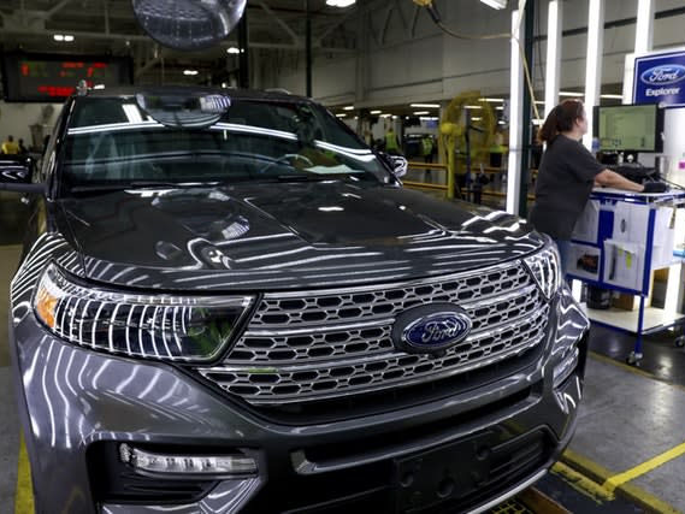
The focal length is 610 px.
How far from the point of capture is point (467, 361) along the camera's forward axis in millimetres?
1565

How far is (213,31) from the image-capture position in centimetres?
458

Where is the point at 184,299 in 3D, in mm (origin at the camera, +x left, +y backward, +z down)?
(348, -1341, 93)

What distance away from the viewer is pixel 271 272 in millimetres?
1371

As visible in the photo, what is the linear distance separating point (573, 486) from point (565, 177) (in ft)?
6.74

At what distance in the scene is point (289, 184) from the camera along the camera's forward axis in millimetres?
2370

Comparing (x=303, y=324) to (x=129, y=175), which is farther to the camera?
(x=129, y=175)

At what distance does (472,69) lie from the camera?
15476 millimetres

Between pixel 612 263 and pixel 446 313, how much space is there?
2878 millimetres

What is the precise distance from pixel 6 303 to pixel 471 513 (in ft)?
15.1

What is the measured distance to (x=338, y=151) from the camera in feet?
9.17

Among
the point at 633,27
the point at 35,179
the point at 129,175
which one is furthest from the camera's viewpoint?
the point at 633,27

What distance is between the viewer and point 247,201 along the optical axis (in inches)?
79.7

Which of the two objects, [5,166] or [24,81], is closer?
[5,166]

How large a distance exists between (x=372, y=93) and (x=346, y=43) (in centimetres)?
198

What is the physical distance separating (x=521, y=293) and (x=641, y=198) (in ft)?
8.17

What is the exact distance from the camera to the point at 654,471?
246 centimetres

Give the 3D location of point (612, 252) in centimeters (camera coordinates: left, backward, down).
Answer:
(-173, -390, -3)

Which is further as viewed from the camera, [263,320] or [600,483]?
[600,483]

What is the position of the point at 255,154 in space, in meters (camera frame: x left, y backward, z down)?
(0.37, -2.59, -0.44)

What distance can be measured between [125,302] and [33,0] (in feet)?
58.3

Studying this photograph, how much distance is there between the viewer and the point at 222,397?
1309mm

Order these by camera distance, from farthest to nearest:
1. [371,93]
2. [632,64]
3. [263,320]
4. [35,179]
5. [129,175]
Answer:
[371,93] → [632,64] → [35,179] → [129,175] → [263,320]
